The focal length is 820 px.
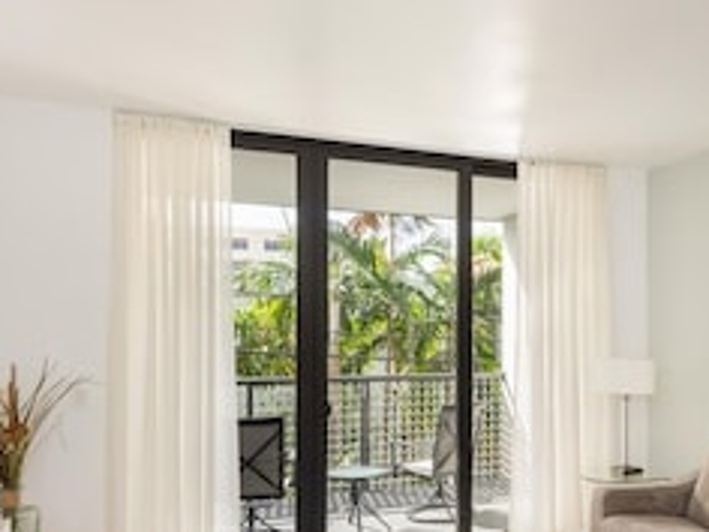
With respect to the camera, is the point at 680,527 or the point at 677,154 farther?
the point at 677,154

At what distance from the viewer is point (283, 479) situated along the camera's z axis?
505 centimetres

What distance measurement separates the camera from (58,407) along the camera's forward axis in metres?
4.56

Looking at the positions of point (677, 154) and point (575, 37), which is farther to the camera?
point (677, 154)

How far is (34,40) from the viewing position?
376 centimetres

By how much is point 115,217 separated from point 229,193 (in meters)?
0.59

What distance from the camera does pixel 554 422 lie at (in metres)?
5.23

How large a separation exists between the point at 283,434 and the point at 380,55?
246cm

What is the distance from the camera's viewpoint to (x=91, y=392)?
4.60 metres

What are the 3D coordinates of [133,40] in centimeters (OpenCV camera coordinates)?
(-82, -88, 366)

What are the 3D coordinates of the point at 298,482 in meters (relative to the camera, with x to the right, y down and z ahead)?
(-0.29, 1.30, 4.94)

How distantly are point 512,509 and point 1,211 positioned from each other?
3342 mm

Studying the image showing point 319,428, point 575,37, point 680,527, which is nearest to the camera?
point 575,37

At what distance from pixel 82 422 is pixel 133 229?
1.03m

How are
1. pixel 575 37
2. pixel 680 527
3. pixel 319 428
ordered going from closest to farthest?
pixel 575 37
pixel 680 527
pixel 319 428

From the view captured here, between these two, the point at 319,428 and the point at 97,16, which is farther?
the point at 319,428

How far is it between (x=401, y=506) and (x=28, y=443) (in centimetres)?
272

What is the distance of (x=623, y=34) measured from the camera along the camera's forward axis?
3.17 metres

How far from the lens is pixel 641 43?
3.25 meters

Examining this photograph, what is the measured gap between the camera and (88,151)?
472 centimetres

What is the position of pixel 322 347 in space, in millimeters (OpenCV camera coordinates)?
(-143, 498, 4960)

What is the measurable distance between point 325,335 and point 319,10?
2.23 meters

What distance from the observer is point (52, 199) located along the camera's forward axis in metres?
4.65
